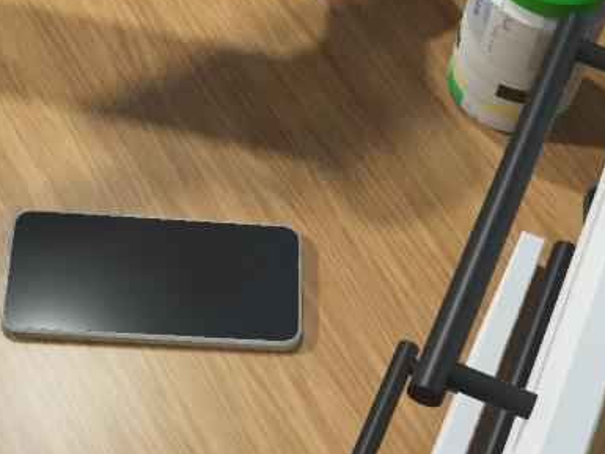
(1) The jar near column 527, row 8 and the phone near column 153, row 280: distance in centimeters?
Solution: about 25.0 centimeters
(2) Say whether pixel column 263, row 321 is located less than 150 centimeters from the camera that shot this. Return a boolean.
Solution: true
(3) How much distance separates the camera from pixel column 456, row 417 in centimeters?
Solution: about 62.4 centimeters
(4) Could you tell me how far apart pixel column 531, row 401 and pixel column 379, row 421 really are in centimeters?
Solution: about 26.8 centimeters
